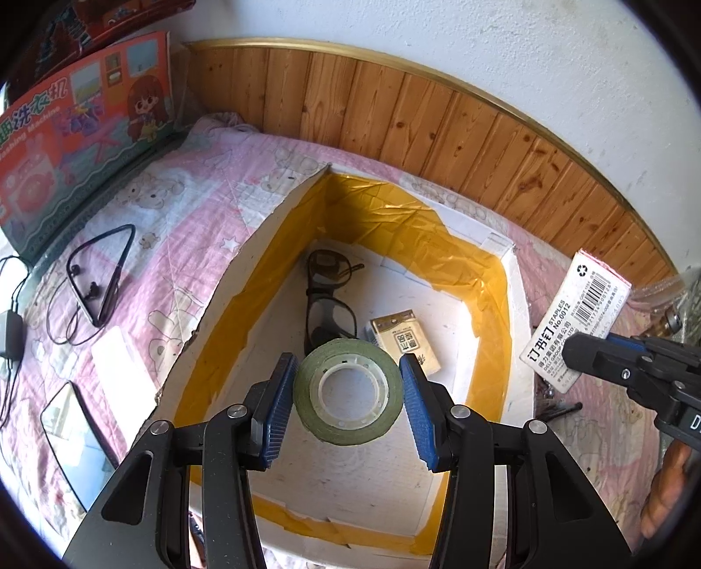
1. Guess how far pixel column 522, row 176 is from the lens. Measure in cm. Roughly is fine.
43 centimetres
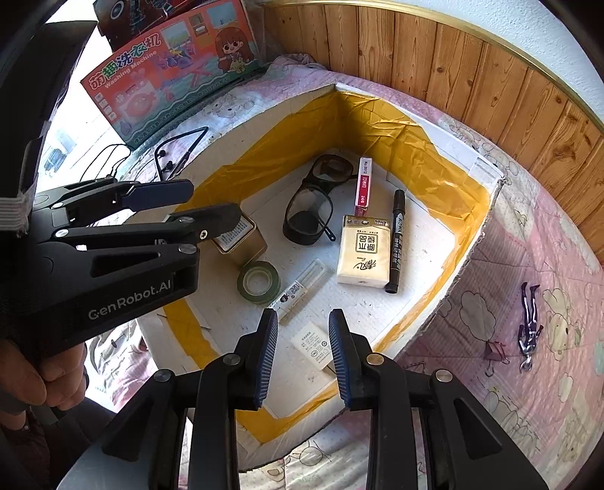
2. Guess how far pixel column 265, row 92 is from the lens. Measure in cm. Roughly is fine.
45 centimetres
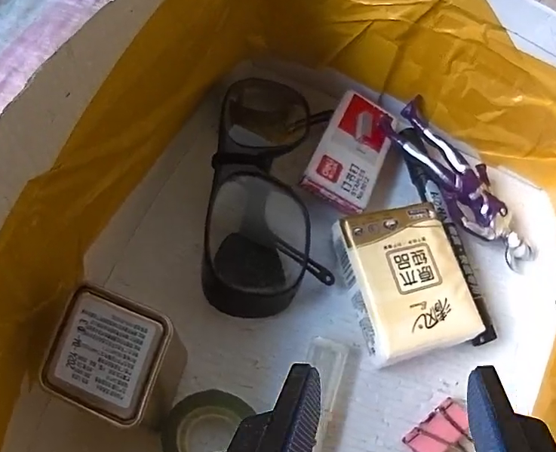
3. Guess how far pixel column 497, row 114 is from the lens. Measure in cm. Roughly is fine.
24 centimetres
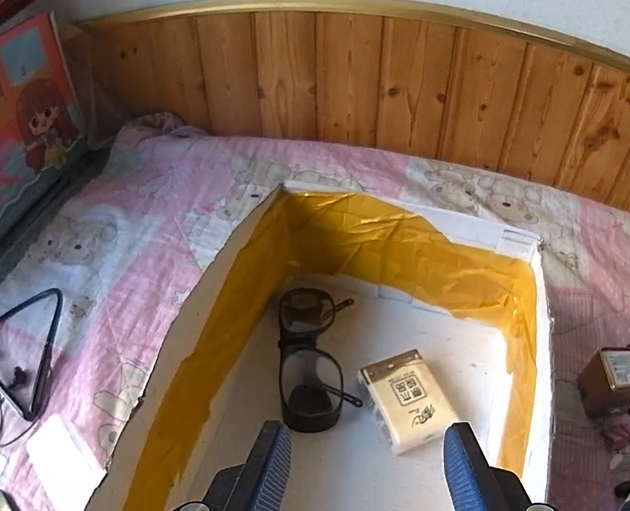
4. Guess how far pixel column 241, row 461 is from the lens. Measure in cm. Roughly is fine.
30 centimetres
